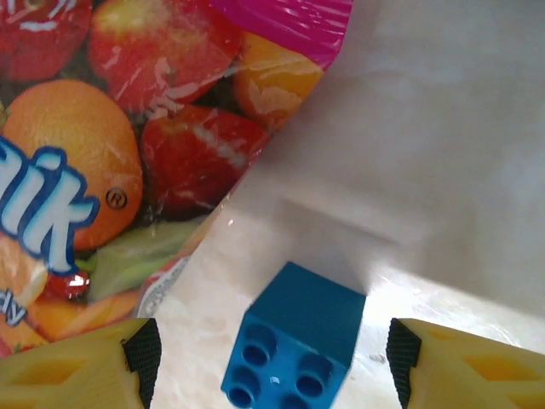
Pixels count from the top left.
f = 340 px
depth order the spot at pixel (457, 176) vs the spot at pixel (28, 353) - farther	The spot at pixel (457, 176).
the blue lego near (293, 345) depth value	8.9 centimeters.
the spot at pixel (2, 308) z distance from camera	10.9 centimeters.
